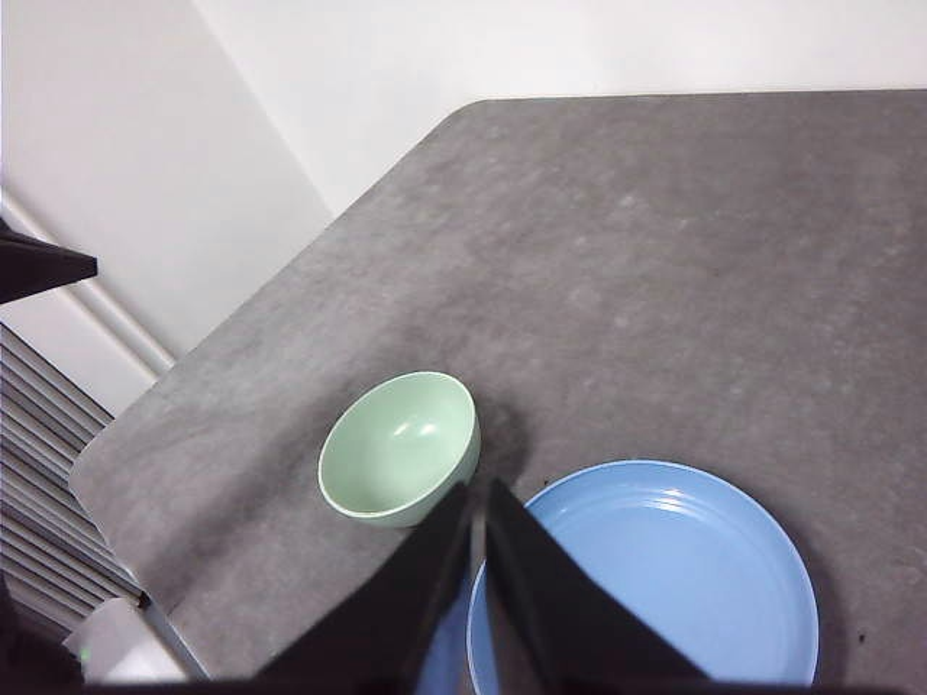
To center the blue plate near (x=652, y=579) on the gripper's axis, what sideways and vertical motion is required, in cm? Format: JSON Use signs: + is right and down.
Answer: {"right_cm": 11.0, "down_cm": 21.1}
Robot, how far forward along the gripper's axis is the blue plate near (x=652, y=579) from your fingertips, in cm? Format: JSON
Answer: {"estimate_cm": 22.2}
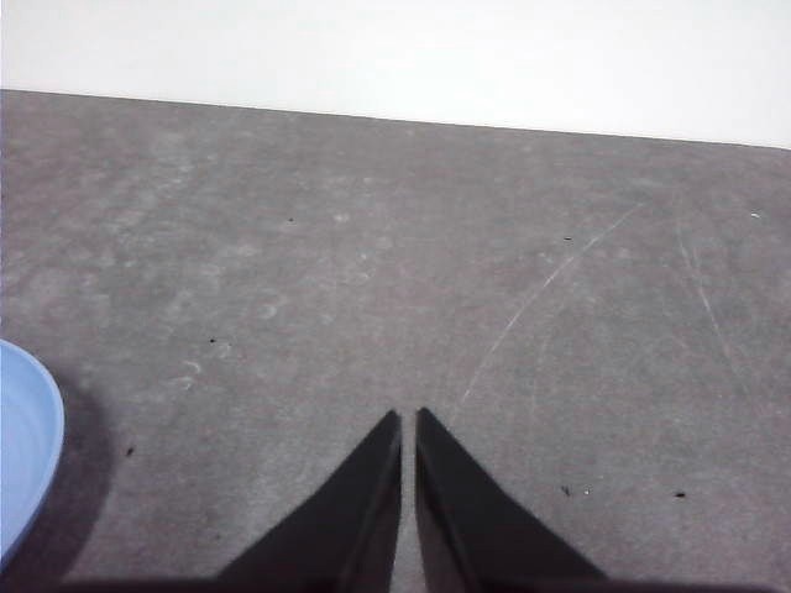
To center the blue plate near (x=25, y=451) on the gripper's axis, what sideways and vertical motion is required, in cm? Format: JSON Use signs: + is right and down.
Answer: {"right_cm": -16.6, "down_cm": 8.0}
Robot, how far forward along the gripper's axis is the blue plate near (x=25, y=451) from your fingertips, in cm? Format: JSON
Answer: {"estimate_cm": 9.8}
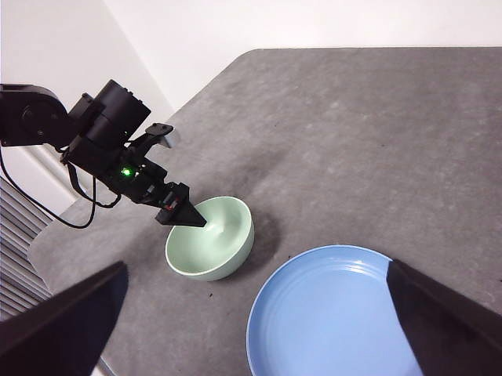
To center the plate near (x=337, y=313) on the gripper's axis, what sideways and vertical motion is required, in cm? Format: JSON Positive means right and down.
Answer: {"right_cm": 9.1, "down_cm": 21.0}
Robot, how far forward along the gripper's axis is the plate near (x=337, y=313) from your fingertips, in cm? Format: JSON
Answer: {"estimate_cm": 22.1}
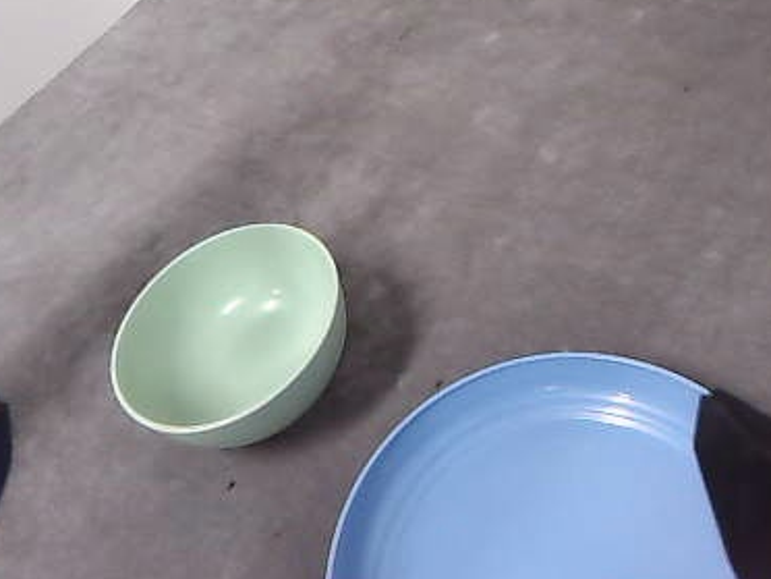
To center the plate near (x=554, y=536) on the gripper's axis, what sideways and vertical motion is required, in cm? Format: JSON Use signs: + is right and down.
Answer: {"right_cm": 8.7, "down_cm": 21.2}
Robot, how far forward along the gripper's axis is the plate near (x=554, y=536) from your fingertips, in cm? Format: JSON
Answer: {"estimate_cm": 22.2}
